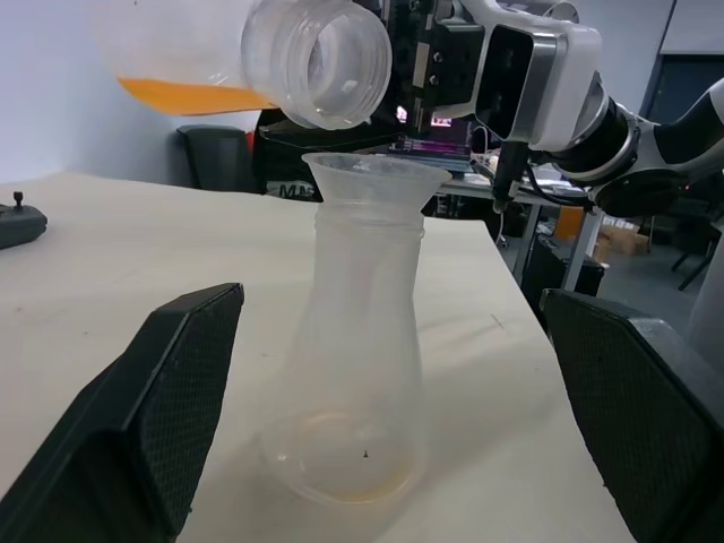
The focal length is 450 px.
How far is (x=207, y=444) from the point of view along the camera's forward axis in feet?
0.263

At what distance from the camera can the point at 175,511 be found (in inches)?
2.67

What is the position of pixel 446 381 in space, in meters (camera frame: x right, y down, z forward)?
(0.056, 0.070, 0.287)

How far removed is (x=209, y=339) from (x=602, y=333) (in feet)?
0.225

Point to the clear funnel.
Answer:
(369,181)

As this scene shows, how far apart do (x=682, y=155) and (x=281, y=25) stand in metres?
0.296

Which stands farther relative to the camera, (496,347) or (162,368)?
(496,347)

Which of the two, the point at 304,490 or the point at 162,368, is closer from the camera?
the point at 162,368

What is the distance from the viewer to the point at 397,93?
0.196m

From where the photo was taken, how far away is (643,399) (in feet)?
0.218

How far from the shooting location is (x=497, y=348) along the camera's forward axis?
343mm

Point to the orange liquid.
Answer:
(186,95)

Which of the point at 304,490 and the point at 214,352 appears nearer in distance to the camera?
the point at 214,352

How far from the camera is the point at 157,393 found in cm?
6.1

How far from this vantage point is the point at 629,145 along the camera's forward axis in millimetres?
309

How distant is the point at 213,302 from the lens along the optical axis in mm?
83

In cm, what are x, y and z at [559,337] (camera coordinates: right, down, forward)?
(4.2, 1.4, 9.3)

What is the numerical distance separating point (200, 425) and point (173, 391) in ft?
0.042

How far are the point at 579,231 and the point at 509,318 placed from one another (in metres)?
0.851
